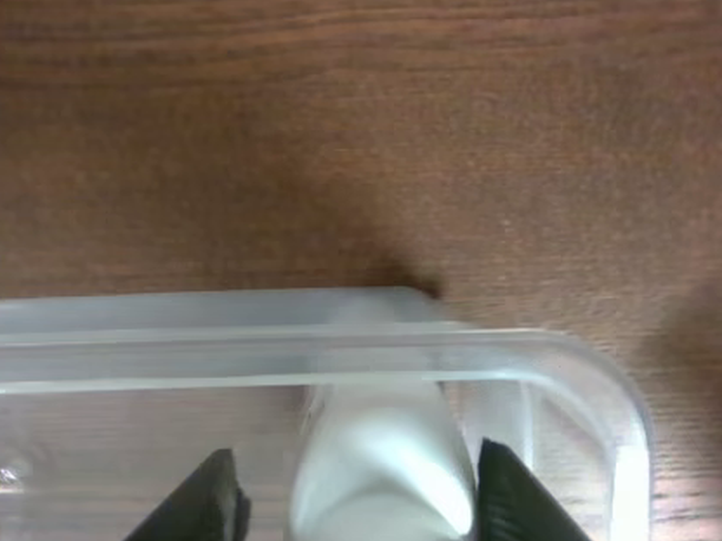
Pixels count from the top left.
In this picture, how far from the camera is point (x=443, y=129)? Roughly 177 millimeters.
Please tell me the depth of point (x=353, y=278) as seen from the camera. 182 millimeters.
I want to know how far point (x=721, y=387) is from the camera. Close to 195 millimeters.
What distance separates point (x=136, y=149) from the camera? Around 172 millimeters.
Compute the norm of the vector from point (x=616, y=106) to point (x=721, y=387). Around 101 millimeters.
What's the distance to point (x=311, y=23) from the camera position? Looks like 170 millimeters.
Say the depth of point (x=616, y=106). Estimated at 178 millimeters.
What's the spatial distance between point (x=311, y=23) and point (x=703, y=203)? Looks like 136 millimeters.
